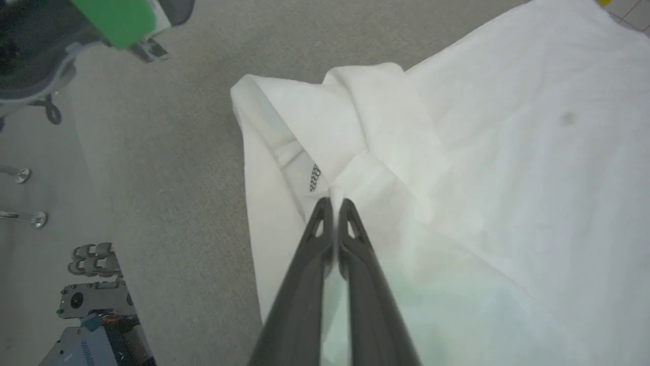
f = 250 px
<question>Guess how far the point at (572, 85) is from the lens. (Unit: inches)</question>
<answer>That's 6.6 in.</answer>
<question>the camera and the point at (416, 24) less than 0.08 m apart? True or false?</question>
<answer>false</answer>
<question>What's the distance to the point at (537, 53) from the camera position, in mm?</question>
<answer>The depth is 175 mm.</answer>
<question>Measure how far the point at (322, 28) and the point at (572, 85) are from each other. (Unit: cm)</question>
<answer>About 19.1 cm.</answer>
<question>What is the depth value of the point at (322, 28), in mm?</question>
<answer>The depth is 203 mm.</answer>
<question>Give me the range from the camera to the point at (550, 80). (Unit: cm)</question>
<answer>17.2 cm from the camera.</answer>
